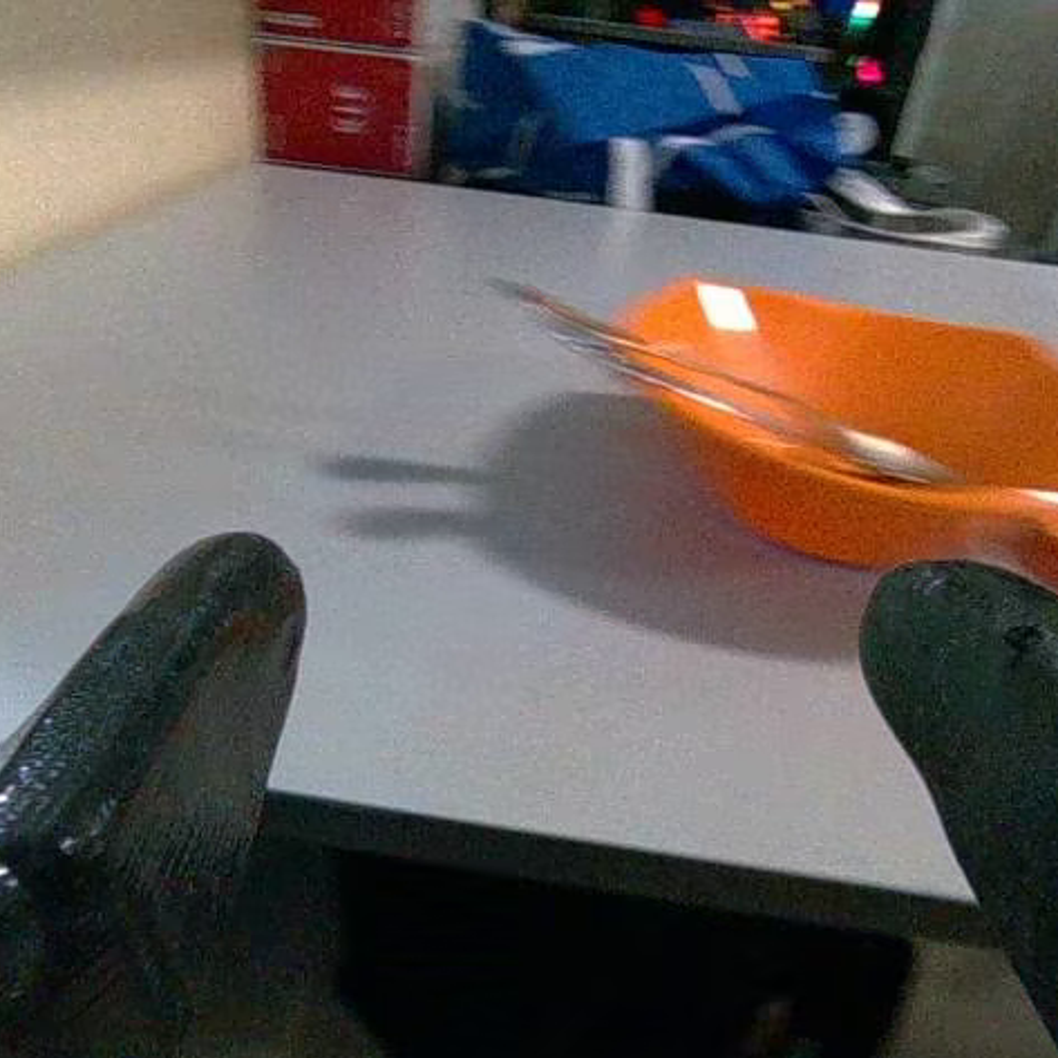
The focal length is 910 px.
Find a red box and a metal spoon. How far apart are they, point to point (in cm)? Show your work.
Red box: at (343, 106), depth ≈ 83.0 cm
Metal spoon: at (884, 459), depth ≈ 33.2 cm
Difference in the image plane ≈ 46.4 cm
Depth difference = 83.0 - 33.2 = 49.8 cm
Distance = sqrt(difference in the image plane^2 + depth difference^2) = sqrt(46.4^2 + 49.8^2) = 68.1 cm
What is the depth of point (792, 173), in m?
0.84
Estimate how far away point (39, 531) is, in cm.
29.0
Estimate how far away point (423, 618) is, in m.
0.27
